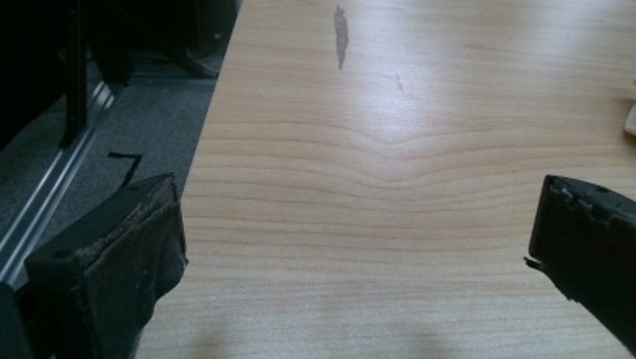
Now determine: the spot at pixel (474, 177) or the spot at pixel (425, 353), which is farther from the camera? the spot at pixel (474, 177)
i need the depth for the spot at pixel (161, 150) approximately 1073 mm
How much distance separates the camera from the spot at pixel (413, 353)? approximately 110 mm
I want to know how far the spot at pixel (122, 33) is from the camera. approximately 1203 mm
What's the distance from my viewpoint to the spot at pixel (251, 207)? approximately 143 mm
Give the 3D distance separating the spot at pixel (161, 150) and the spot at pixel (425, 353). approximately 1097 mm
